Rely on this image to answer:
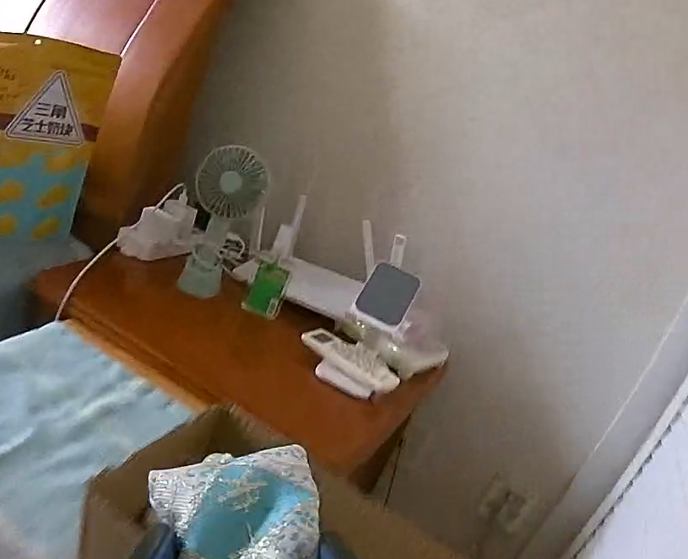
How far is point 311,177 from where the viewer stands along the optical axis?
102.9cm

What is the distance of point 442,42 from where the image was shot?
912mm

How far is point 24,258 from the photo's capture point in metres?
0.82

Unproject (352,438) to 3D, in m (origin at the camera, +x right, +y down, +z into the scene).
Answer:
(0.011, 0.172, 0.674)

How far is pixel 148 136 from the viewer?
908 mm

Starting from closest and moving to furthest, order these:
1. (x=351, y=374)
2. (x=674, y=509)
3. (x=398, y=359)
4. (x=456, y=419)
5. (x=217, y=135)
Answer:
(x=674, y=509)
(x=351, y=374)
(x=398, y=359)
(x=456, y=419)
(x=217, y=135)

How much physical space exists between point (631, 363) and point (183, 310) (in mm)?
649

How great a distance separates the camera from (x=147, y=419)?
479 millimetres

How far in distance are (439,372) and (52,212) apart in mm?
632

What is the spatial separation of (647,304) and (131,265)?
75.0 centimetres

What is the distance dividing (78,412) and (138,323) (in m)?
0.28

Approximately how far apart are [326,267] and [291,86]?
308 mm

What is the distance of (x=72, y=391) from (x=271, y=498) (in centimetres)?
39.7

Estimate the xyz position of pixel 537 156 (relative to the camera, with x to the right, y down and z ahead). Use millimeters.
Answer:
(285, -187, 888)

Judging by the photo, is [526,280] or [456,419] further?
[456,419]

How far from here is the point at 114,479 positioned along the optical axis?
315 millimetres

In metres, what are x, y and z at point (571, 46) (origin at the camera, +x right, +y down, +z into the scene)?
(0.337, -0.349, 0.841)

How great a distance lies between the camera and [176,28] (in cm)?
88.8

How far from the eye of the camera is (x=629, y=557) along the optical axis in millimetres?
641

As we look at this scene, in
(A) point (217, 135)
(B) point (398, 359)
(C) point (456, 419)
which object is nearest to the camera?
(B) point (398, 359)

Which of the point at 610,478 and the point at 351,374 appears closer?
the point at 351,374

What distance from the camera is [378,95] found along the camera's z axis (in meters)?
0.96
